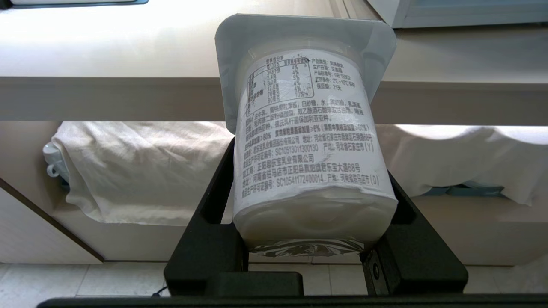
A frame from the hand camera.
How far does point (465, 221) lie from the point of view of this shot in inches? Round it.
Around 32 in.
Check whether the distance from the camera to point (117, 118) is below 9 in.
No.
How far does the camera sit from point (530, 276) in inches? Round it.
Around 43 in.
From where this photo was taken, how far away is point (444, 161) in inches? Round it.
Around 30 in.
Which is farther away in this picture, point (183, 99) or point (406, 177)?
Point (406, 177).
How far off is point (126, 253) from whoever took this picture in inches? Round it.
Around 41 in.
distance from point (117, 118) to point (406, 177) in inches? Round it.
Around 29 in.
